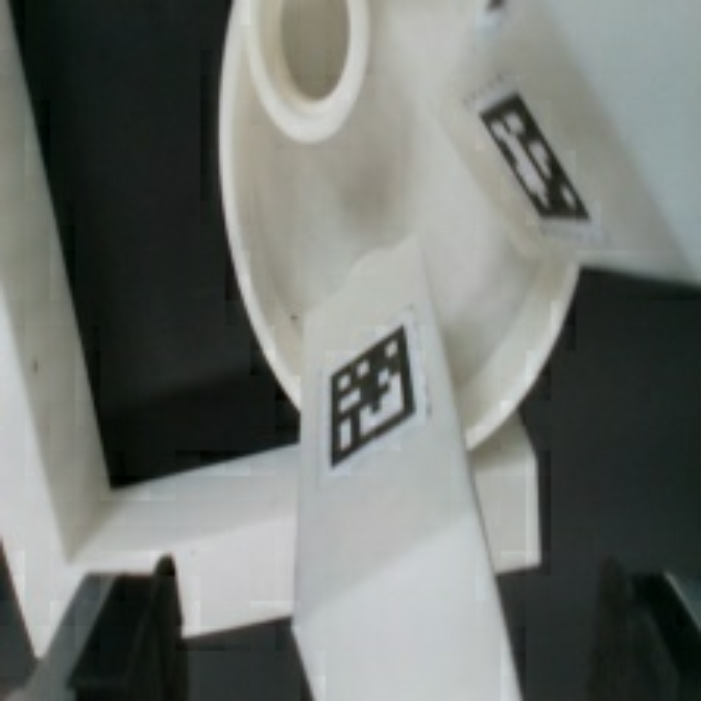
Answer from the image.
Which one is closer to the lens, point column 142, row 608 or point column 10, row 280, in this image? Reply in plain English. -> That's point column 142, row 608.
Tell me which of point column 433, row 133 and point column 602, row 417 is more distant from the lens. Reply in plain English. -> Point column 602, row 417, I'd say.
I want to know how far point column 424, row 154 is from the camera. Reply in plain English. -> Roughly 6.1 inches from the viewpoint.
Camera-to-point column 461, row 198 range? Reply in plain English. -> 6.1 inches, roughly.
